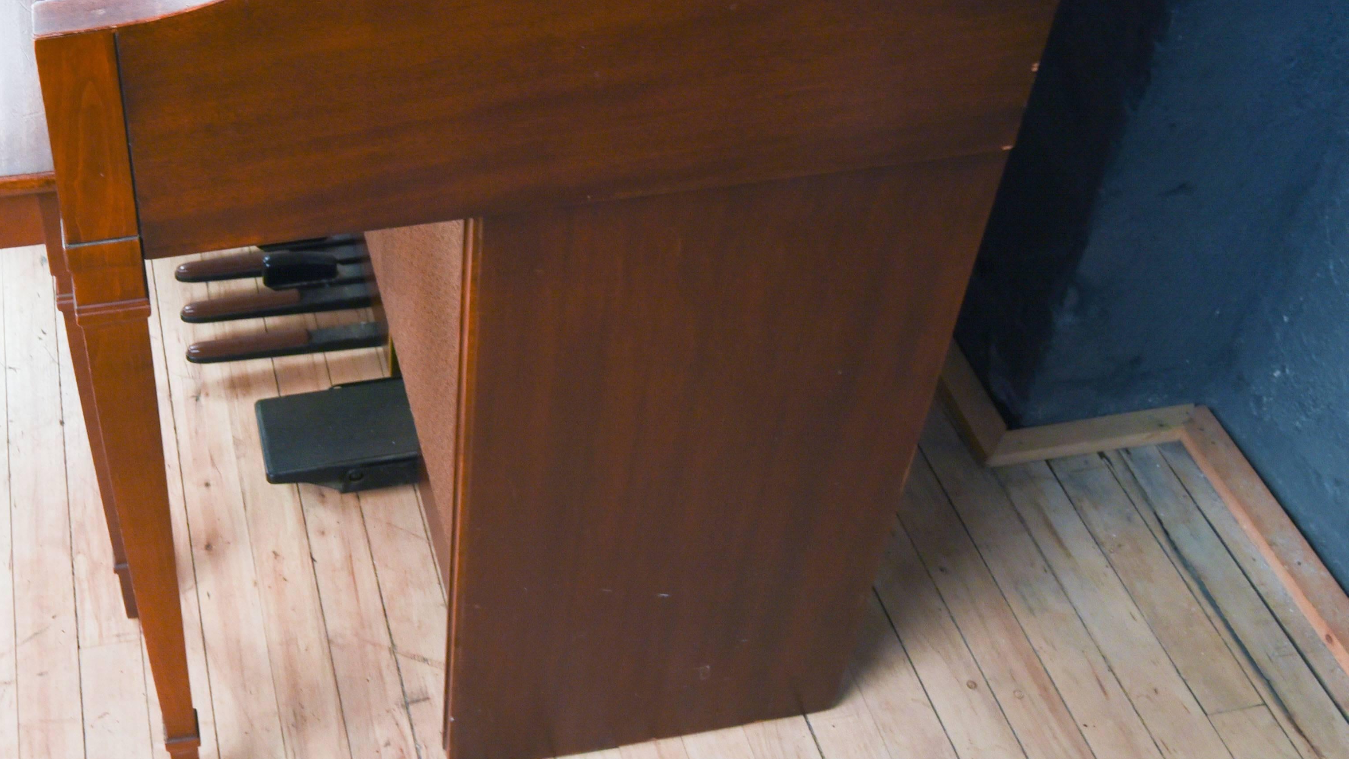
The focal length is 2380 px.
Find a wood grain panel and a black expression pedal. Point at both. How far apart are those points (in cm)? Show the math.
Wood grain panel: at (606, 20), depth ~ 142.7 cm
Black expression pedal: at (340, 436), depth ~ 215.7 cm
Difference across the image ~ 39.1 cm
Depth difference = 215.7 - 142.7 = 73.0 cm
Total distance = sqrt(difference across the image**2 + depth difference**2) = sqrt(39.1**2 + 73.0**2) = 82.8 cm
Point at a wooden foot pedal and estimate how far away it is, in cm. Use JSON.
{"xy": [290, 342], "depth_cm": 228.6}
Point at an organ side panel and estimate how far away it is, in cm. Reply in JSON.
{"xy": [690, 448], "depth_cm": 172.8}
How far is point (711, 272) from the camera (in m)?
1.616
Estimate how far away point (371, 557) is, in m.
2.106
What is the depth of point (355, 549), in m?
2.113
